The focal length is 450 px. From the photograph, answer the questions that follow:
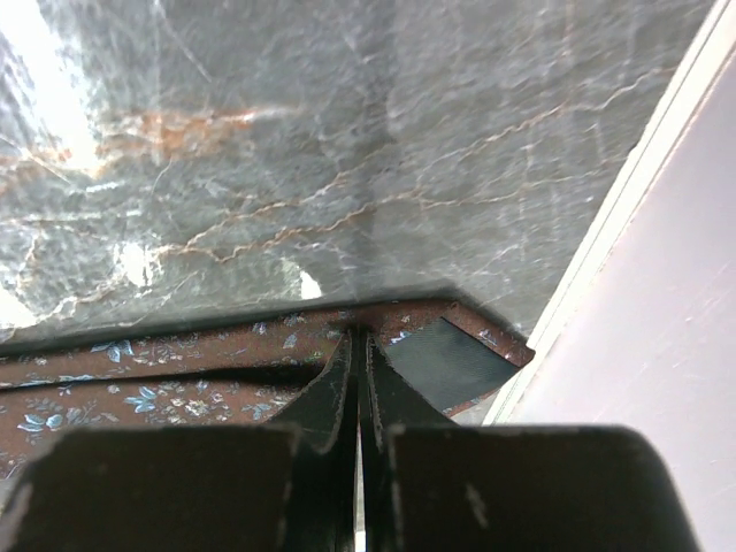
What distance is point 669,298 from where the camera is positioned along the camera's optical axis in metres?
0.15

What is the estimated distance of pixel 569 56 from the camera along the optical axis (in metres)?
0.09

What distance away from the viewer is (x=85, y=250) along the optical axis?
0.11 m

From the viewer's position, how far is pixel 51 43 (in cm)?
7.7

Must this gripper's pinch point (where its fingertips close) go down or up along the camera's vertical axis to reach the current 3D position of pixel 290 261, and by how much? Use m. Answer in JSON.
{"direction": "up", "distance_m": 0.025}

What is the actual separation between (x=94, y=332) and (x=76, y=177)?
0.06m

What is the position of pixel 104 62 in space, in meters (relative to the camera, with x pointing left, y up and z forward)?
(0.047, 0.039, 0.080)

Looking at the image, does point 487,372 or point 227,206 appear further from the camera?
point 487,372

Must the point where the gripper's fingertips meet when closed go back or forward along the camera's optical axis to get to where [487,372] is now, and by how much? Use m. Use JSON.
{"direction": "forward", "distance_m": 0.023}

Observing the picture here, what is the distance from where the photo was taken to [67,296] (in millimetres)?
121

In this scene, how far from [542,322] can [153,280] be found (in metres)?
0.13

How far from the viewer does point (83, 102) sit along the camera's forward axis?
0.09 m

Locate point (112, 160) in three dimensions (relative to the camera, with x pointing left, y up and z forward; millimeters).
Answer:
(54, 25, 94)

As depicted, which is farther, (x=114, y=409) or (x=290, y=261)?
(x=114, y=409)

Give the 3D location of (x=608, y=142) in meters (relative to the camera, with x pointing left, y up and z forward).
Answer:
(-0.059, 0.033, 0.108)

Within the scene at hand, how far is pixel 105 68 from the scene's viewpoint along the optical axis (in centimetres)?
8.1

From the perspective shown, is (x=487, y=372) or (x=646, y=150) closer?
(x=646, y=150)

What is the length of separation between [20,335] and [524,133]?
0.490ft

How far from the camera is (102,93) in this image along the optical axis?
8.4 cm

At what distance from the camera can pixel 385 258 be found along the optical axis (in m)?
0.13

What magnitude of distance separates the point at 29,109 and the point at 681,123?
141 mm

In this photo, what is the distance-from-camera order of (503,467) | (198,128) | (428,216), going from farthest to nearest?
1. (428,216)
2. (198,128)
3. (503,467)

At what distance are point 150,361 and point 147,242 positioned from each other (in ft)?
0.17

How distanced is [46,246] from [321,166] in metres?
0.07

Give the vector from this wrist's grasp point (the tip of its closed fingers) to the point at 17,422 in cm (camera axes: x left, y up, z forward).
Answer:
(11.9, -3.0, 0.5)

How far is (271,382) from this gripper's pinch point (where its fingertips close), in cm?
3.7

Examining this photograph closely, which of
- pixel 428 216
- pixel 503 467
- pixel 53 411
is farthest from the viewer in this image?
pixel 53 411
